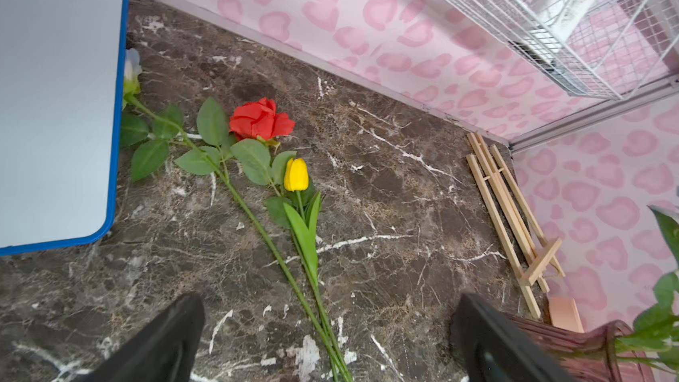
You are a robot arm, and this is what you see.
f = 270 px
To get the tool pointing straight at the blue-rimmed whiteboard at (x=39, y=19), which way do I go and by how much (inches)? A rough figure will do. Use signs: + is right and up. Answer: -12, 3
I need to know whether the yellow tulip at (x=296, y=174) is less than 8 inches from the hand's fingertips. (Y/N) Answer: N
How far to go forward till I'm level with the blue-rimmed whiteboard at (x=39, y=19) (inches)? A rough figure will do. Answer: 10
